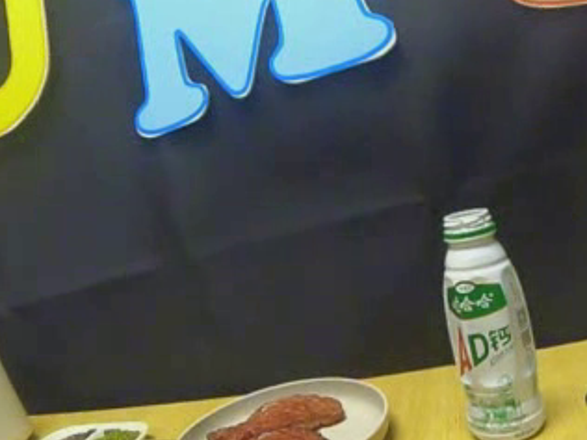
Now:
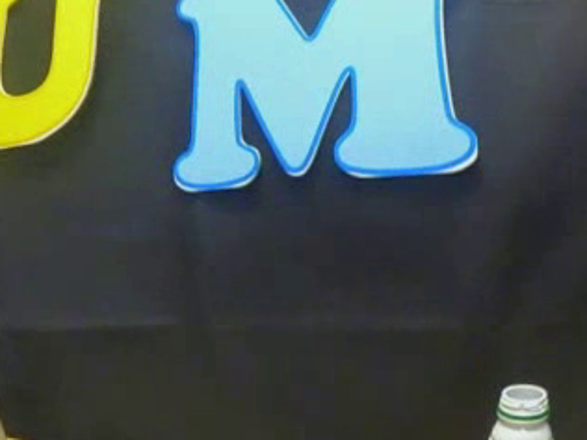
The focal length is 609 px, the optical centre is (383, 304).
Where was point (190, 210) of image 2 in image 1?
[156, 156]
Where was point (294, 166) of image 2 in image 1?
[238, 89]
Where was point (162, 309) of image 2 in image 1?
[147, 251]
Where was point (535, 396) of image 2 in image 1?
[476, 214]
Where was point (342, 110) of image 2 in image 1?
[270, 31]
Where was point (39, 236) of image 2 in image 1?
[28, 211]
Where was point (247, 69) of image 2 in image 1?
[182, 20]
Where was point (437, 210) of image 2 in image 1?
[375, 97]
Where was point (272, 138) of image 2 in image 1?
[214, 71]
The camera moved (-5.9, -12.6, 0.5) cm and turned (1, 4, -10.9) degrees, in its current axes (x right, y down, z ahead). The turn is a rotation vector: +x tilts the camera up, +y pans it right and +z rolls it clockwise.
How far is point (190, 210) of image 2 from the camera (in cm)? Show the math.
Match in image 1: (156, 156)
Lens distortion: too large to triangulate
Depth by eye ≈ 65.1 cm
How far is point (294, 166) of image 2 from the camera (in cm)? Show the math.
Match in image 1: (238, 89)
Lens distortion: too large to triangulate
Depth by eye ≈ 61.9 cm
